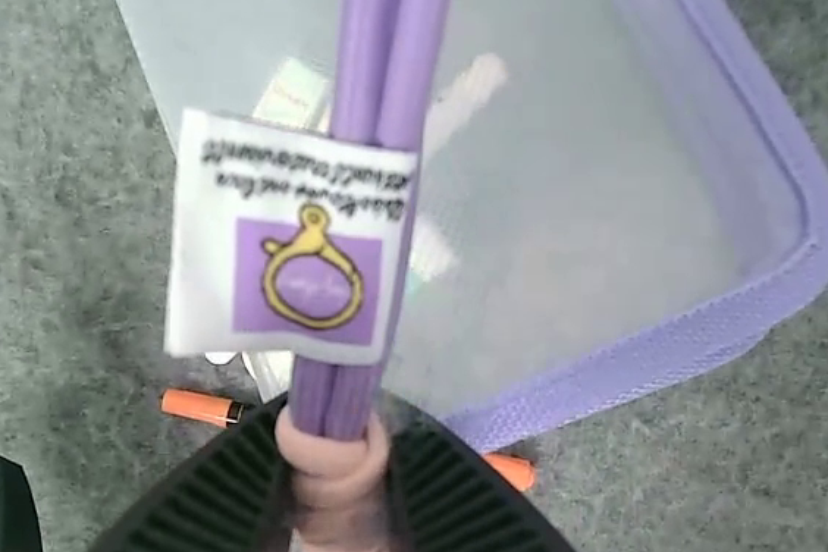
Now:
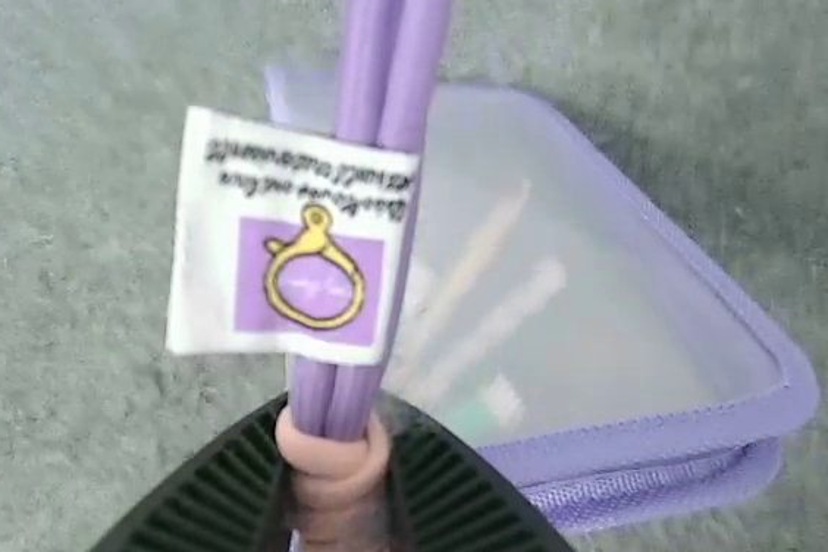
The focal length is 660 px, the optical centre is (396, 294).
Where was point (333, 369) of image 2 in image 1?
moved
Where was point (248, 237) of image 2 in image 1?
moved
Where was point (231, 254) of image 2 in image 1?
moved
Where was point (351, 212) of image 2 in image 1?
moved
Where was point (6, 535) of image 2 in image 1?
out of view
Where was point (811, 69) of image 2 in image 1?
out of view
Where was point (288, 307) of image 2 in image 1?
moved
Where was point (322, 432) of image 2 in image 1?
moved
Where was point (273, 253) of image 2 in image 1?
moved
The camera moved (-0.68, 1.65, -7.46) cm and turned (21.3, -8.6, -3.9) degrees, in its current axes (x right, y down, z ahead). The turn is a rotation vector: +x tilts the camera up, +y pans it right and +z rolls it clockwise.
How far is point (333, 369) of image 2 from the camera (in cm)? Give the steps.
Same point in image 1: it moved, so can't triangulate
Depth by eye: about 9.8 cm
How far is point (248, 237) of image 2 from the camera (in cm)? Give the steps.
Same point in image 1: it moved, so can't triangulate
Depth by eye: about 8.4 cm
